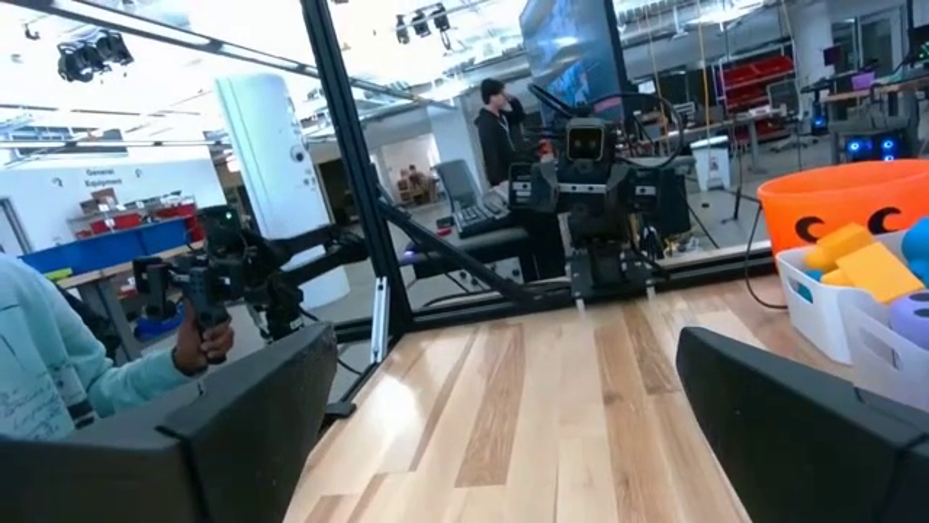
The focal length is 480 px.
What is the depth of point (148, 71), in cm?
434.4
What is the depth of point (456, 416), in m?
0.521
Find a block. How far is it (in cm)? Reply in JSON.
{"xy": [876, 273], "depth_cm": 42.5}
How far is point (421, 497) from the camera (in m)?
0.403
